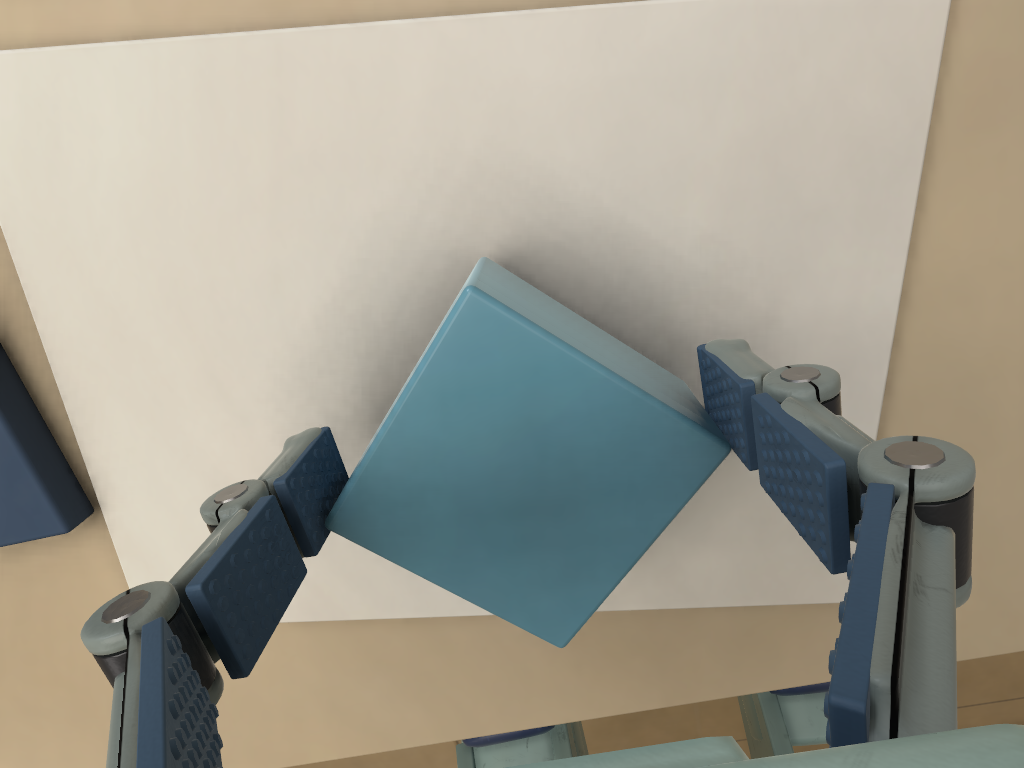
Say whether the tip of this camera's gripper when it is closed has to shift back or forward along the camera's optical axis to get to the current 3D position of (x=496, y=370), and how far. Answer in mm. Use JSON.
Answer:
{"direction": "back", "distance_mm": 25}

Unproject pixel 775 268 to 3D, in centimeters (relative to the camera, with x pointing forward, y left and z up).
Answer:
(19.5, -8.7, 3.8)

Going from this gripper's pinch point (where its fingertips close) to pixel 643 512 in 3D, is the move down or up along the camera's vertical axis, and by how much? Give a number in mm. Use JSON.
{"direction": "down", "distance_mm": 19}

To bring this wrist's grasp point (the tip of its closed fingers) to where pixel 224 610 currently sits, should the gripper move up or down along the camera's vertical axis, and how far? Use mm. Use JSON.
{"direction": "down", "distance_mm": 30}

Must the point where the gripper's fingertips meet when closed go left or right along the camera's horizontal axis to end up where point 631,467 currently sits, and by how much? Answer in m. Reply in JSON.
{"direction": "right", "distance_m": 0.030}

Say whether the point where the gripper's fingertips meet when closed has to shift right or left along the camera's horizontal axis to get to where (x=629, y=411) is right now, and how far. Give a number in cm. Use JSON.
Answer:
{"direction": "right", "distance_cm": 2.8}

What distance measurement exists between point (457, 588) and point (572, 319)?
85 mm

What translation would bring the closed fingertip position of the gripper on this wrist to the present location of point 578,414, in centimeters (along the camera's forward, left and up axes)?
(-2.2, -1.6, 0.8)

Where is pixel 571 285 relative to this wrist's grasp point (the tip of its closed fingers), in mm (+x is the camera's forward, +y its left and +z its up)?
(29, -19, 49)

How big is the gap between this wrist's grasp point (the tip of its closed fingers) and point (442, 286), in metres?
0.062

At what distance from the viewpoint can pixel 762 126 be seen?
0.180m

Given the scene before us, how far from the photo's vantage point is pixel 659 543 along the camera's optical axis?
233mm

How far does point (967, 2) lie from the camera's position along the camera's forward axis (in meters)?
0.170

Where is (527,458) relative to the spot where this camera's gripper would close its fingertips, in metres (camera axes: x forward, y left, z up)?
(-0.017, -0.003, -0.004)

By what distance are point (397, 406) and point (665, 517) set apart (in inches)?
3.02

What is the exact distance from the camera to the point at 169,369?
0.212m

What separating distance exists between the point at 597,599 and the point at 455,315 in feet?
0.298

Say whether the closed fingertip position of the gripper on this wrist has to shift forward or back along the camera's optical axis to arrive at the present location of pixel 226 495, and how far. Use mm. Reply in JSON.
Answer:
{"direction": "back", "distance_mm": 23}

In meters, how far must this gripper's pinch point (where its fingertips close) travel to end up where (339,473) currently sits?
0.057

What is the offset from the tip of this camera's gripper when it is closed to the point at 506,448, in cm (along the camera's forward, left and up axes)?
(-1.8, 0.3, -0.1)
